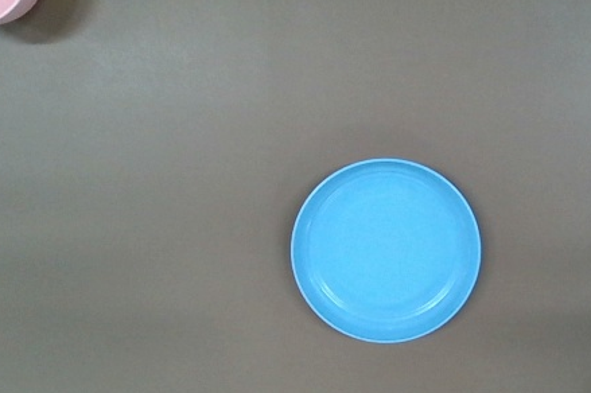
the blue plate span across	7.9 inches.
